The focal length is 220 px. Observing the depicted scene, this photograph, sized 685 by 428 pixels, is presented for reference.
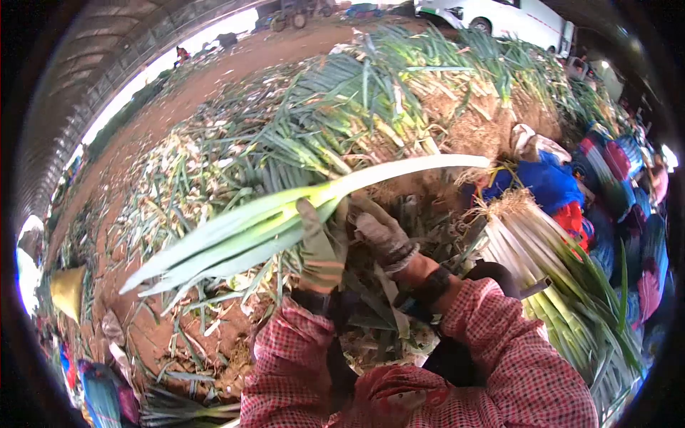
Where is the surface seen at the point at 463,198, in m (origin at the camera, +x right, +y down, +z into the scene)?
(0.530, -0.107, 0.920)

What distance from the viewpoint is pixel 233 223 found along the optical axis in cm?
31.1

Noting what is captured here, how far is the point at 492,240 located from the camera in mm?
550

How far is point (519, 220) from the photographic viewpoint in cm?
53.7

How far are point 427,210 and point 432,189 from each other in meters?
0.11

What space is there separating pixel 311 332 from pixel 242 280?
66.5cm

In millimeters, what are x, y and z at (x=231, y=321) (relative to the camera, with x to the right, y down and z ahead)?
(-490, 417, 743)

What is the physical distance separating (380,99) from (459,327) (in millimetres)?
891

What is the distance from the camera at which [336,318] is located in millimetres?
682

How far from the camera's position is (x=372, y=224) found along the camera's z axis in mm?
324

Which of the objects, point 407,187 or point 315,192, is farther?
point 407,187

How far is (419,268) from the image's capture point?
0.32m

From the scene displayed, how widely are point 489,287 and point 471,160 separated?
0.27m

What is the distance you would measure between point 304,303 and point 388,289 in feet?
1.58

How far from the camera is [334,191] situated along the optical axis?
33.8cm

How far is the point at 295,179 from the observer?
0.98m

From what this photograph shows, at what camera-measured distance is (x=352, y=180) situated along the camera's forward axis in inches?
13.34

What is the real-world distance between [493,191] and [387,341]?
830 millimetres

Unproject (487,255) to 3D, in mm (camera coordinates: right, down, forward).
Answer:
(439, 110, 594)
